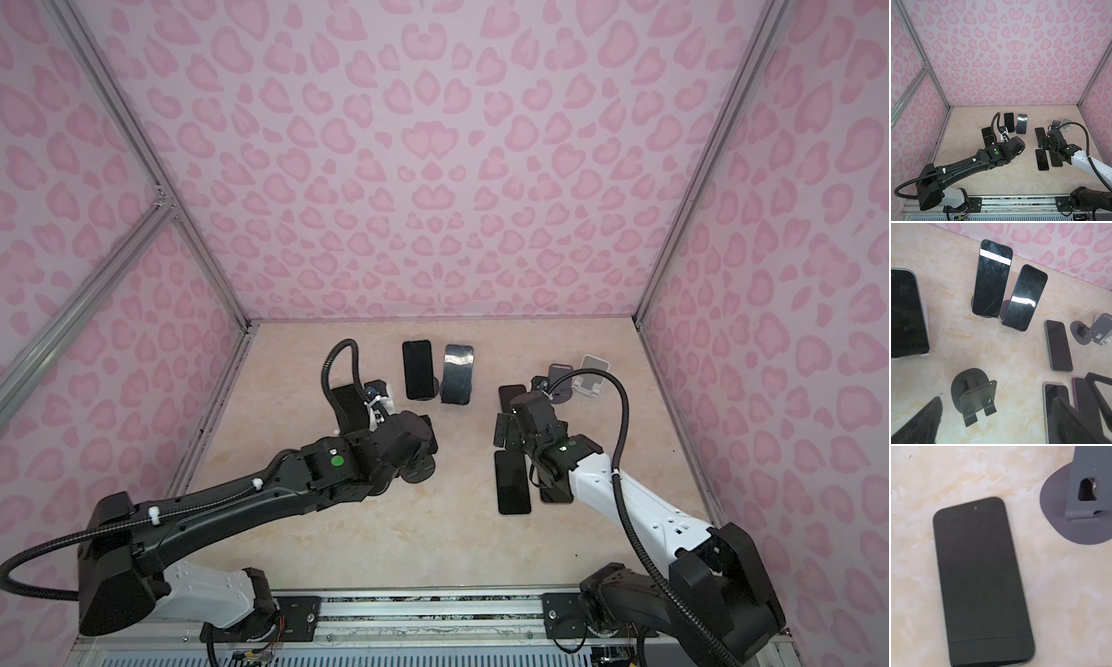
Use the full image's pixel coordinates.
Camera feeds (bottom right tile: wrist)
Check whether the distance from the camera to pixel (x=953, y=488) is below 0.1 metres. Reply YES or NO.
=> NO
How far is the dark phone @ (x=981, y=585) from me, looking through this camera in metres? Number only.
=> 0.22
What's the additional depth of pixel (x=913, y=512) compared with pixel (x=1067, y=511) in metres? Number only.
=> 0.05
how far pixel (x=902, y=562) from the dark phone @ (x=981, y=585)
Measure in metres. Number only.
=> 0.08
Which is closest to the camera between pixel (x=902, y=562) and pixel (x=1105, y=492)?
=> pixel (x=1105, y=492)
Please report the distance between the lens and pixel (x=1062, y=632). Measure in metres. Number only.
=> 0.21
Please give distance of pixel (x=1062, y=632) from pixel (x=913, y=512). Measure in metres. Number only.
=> 0.18
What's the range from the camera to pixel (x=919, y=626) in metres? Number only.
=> 0.22
